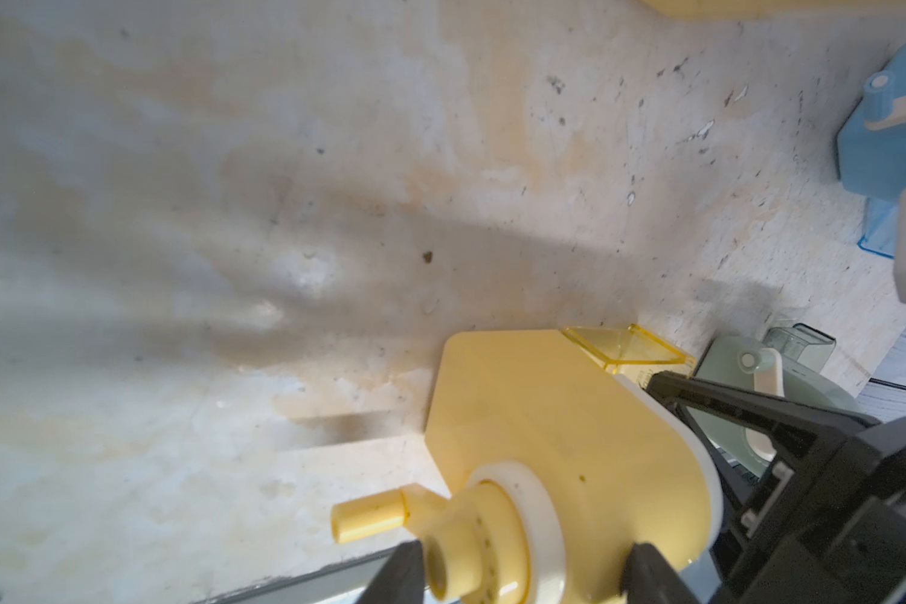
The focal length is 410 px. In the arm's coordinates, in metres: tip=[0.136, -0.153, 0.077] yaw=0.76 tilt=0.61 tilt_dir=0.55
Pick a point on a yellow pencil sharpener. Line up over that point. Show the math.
Yellow pencil sharpener: at (561, 431)
Spot straight below the gripper: (507, 544)
Offset right in the image: about 0.024 m
Offset up in the image: about 0.012 m
Image right, in the arm's axes = (cos(yaw), sin(yaw)) = (cos(0.76), sin(0.76)) = (0.725, 0.689)
Image up, in the arm's axes = (-sin(yaw), cos(yaw)) = (-0.689, 0.725)
Move = offset right * image right + offset up * image up = 0.024 * (0.725, 0.689) + 0.012 * (-0.689, 0.725) = (0.009, 0.025) m
Goal = tip + move = (0.136, -0.153) + (0.009, 0.025) = (0.145, -0.128) m
Length of the move = sqrt(0.009^2 + 0.025^2) = 0.027 m
Lined up already (within 0.02 m)? 0.027 >= 0.02, so no
